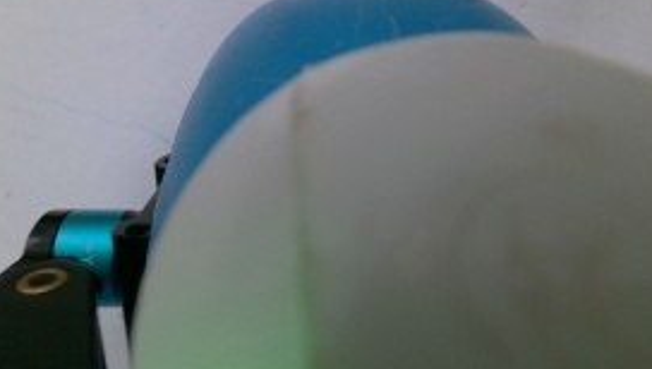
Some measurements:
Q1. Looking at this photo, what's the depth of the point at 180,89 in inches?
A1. ~9.0 in

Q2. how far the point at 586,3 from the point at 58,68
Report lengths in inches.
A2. ~9.6 in

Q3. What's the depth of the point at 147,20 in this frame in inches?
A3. ~9.4 in

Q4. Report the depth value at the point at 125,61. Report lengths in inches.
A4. ~9.2 in

